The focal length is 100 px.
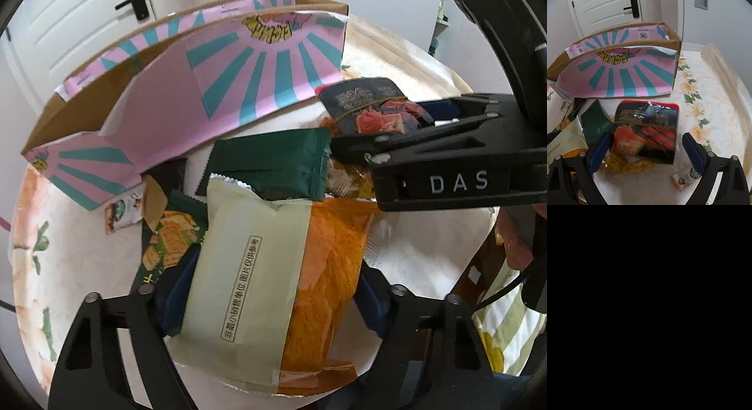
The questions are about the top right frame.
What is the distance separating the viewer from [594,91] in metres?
0.169

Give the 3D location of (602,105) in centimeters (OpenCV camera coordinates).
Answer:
(-9.0, 0.6, 17.0)

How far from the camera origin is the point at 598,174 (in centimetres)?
9.9

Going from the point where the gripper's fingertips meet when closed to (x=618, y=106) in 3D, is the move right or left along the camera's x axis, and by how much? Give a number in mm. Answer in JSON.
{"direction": "left", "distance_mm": 34}

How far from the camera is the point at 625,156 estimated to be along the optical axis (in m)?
0.095

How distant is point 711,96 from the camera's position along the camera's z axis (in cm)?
16.9

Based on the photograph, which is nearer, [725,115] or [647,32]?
[725,115]

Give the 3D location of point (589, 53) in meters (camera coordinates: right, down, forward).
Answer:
(-0.082, -0.070, 0.101)

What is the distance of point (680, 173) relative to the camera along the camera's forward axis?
0.097 metres

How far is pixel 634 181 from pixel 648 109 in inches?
3.89

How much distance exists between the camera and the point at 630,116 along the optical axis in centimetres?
10.4

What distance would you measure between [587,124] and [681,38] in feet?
1.148

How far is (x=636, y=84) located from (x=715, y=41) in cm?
33.9

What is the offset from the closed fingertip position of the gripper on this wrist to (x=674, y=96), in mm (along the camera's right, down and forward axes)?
(49, -54, 46)

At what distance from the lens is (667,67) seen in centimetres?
12.6

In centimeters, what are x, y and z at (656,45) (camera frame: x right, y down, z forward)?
(0.8, -6.6, 10.0)

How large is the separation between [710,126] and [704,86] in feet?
0.297

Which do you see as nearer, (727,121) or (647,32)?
(727,121)

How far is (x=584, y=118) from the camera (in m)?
0.137

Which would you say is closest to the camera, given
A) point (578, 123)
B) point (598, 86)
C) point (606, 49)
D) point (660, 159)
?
point (660, 159)

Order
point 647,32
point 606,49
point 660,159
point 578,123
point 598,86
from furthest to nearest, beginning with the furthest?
1. point 647,32
2. point 598,86
3. point 578,123
4. point 606,49
5. point 660,159

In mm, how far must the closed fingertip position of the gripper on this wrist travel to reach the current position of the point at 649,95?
68

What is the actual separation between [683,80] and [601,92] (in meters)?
0.172

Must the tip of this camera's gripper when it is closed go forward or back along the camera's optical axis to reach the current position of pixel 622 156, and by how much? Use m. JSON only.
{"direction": "back", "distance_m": 0.031}

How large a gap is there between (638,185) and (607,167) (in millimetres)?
51

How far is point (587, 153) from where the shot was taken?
6.3cm

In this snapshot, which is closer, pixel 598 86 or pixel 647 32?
pixel 598 86
